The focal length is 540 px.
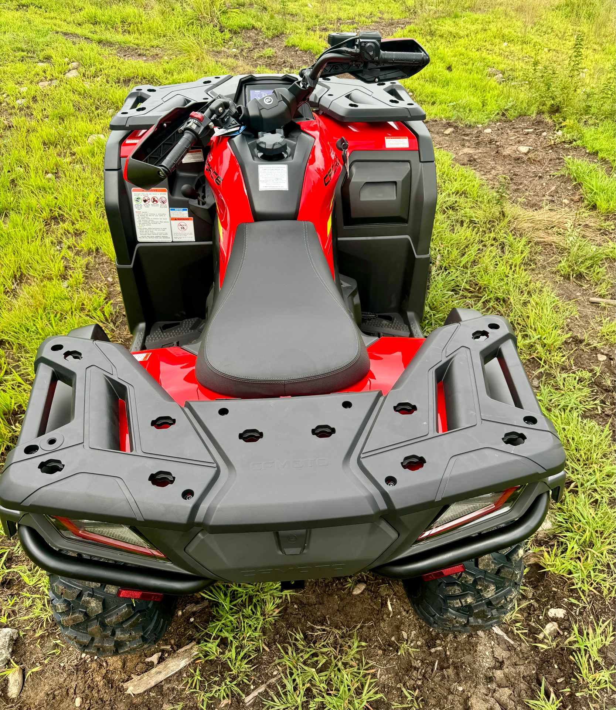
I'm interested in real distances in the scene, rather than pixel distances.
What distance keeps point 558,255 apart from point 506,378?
8.71 ft

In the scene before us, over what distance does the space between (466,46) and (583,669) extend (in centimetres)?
725

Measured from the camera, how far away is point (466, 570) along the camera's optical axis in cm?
155

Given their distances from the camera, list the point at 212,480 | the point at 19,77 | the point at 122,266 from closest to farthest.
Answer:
the point at 212,480 → the point at 122,266 → the point at 19,77

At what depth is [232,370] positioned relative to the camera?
1536 millimetres

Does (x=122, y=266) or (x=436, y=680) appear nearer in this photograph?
(x=436, y=680)

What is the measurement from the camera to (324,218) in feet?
7.00

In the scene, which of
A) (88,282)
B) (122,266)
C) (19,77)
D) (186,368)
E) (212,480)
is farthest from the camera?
(19,77)

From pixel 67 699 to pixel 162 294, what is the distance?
1.73m

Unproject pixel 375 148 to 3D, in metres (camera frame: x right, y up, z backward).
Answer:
(0.33, 1.01, -2.63)

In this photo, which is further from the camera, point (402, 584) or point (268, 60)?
point (268, 60)

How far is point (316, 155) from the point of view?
209 cm

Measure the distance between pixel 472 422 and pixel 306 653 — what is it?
1.08 metres

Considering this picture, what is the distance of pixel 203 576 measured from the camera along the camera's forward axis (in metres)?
1.28

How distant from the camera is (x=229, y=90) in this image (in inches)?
106

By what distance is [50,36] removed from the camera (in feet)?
21.8

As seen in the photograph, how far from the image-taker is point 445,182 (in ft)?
14.1

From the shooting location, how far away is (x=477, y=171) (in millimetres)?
4602

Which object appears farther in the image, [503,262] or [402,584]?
[503,262]

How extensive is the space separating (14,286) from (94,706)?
8.38ft

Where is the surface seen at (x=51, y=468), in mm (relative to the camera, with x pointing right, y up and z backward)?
(-582, -258, -1223)

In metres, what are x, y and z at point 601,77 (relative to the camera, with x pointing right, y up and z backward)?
(3.40, 3.22, -6.23)

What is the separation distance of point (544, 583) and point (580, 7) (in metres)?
9.67
